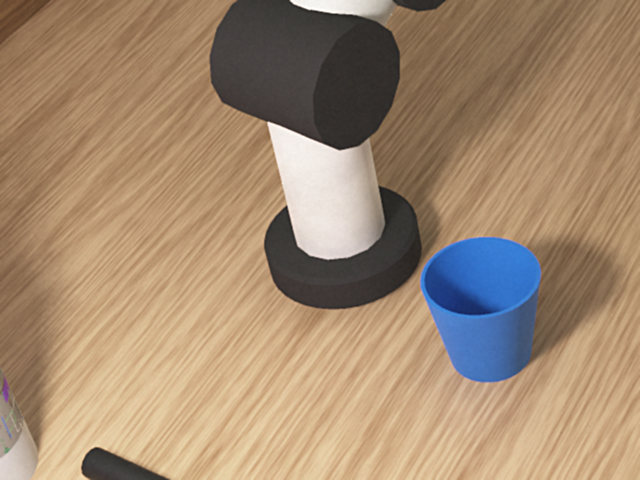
Measured from the camera, the spot at (380,135) is 1.4 m away.
The cup near (484,291) sits 1.1 m from the camera.
The camera's distance to the spot at (124,207) comes out to 1.4 m.
